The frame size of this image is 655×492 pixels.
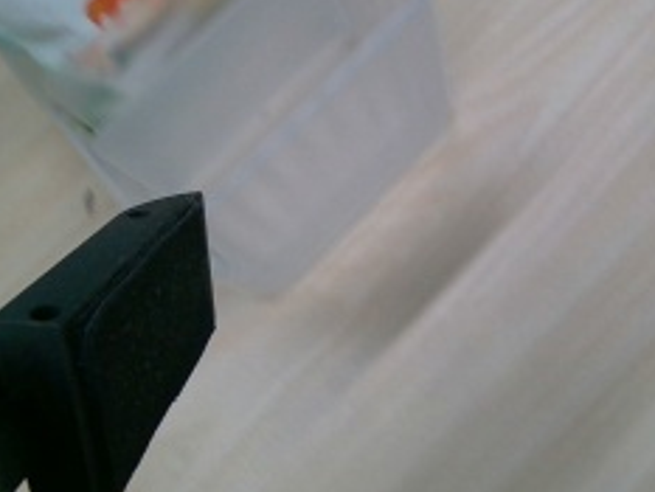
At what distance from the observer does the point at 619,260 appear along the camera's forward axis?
0.225 meters

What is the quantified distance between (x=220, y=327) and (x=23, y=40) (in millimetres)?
155

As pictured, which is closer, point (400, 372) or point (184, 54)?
point (400, 372)

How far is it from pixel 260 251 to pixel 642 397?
14.9cm

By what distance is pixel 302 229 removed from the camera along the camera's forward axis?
244mm

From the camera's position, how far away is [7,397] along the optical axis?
74 mm

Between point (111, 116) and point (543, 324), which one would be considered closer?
point (543, 324)

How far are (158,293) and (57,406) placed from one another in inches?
0.81

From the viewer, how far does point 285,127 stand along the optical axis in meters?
0.194

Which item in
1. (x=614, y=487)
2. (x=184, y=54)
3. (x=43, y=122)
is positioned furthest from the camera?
(x=43, y=122)

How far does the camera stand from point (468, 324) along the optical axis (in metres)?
0.240

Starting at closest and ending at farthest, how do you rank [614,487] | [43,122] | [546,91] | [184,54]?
[614,487] → [546,91] → [184,54] → [43,122]

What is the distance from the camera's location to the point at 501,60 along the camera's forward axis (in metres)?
0.277

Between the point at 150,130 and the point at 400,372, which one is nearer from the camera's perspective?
the point at 400,372

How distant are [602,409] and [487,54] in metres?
0.168

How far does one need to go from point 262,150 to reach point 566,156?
0.133 metres

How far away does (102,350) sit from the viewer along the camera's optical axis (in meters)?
0.075

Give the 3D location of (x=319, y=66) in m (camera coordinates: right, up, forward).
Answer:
(-0.004, 0.093, 0.316)

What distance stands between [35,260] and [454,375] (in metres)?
0.230

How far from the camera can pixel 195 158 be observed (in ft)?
1.052

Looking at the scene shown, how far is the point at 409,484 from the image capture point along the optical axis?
0.749 feet

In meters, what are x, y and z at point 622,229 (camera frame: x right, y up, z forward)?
(0.117, 0.007, 0.229)

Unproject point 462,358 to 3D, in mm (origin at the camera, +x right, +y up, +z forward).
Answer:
(53, -44, 236)
